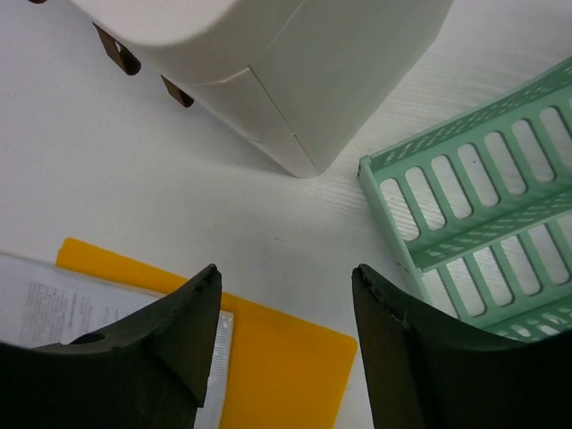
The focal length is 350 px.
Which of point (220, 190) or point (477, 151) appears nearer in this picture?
point (477, 151)

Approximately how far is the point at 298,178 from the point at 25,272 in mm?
302

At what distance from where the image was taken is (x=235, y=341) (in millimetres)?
323

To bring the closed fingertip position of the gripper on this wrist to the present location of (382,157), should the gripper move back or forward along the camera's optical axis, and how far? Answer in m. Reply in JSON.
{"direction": "forward", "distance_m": 0.093}

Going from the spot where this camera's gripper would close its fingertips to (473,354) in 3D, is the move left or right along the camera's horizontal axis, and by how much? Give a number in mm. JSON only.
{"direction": "right", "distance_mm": 29}

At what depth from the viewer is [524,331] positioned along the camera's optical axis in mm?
264

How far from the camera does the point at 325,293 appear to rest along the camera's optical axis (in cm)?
31.3

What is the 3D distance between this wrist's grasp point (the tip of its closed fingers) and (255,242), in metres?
0.18

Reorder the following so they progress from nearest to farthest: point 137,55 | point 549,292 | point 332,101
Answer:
point 137,55
point 332,101
point 549,292

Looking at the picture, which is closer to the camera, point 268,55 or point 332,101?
point 268,55

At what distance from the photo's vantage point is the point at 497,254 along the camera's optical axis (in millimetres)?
284

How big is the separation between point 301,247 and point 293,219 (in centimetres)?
2.6

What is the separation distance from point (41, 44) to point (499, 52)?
1.468 feet

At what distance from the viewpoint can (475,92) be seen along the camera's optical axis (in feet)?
0.97

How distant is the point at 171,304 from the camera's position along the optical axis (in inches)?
3.91

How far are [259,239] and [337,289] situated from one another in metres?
0.08

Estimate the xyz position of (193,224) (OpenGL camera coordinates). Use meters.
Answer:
(-0.092, -0.007, -0.335)

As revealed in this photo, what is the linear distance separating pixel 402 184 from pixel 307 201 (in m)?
0.08

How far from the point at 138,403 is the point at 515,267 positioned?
304mm

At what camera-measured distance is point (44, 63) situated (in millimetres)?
366

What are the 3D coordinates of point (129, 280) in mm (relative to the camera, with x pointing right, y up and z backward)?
(-159, -62, -344)

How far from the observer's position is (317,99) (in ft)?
0.54

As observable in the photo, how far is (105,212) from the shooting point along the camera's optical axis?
351 mm

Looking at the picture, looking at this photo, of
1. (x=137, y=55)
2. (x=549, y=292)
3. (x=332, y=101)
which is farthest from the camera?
(x=549, y=292)

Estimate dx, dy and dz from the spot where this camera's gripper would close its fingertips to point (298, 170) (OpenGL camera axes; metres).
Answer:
(0.009, 0.059, -0.120)

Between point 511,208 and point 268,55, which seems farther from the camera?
point 511,208

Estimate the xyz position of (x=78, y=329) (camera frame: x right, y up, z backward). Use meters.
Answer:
(-0.214, -0.114, -0.351)
